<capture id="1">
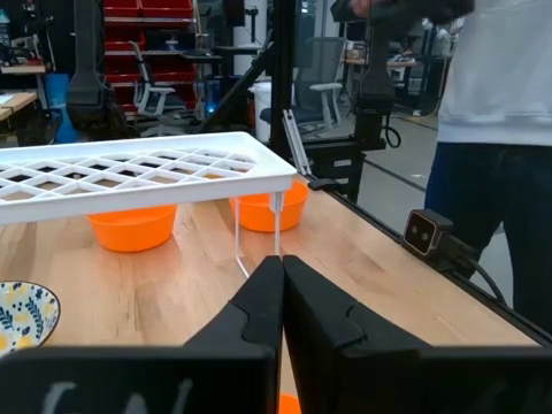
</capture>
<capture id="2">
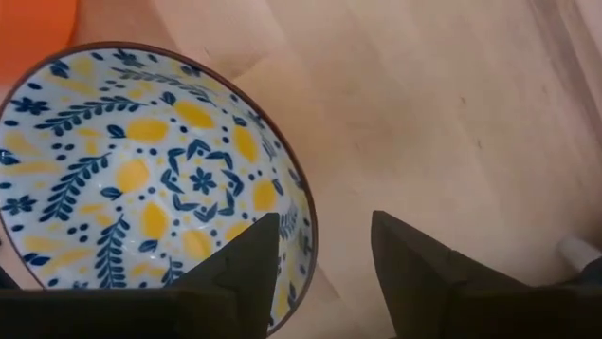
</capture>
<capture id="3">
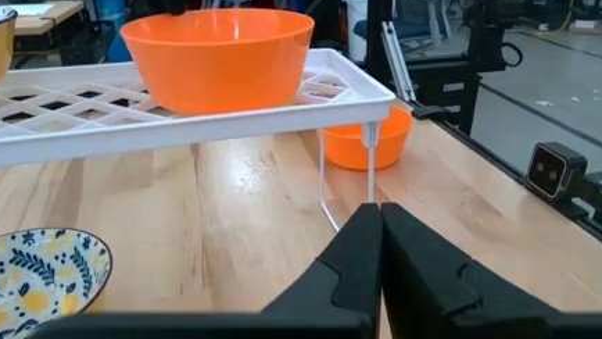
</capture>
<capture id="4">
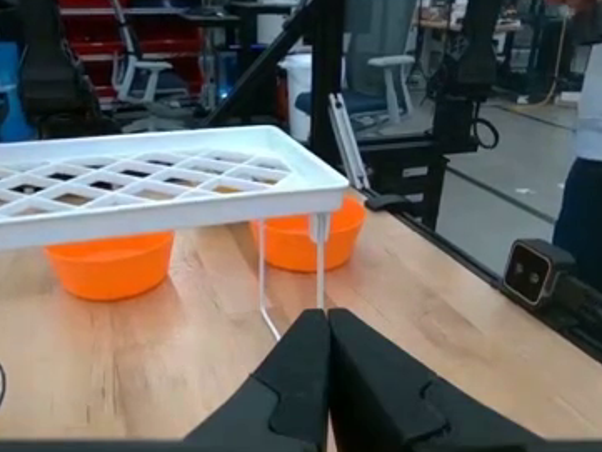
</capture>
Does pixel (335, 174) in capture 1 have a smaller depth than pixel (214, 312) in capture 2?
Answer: no
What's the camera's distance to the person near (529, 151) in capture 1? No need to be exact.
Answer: 52 cm
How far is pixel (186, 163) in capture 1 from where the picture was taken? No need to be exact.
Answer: 30 cm
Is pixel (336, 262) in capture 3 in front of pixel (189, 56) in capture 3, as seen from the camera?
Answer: yes
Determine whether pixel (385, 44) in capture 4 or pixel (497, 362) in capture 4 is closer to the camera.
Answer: pixel (497, 362) in capture 4
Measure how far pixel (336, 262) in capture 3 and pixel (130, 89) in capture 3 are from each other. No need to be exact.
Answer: 30 cm
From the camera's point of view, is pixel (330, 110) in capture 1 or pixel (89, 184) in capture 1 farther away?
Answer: pixel (330, 110) in capture 1
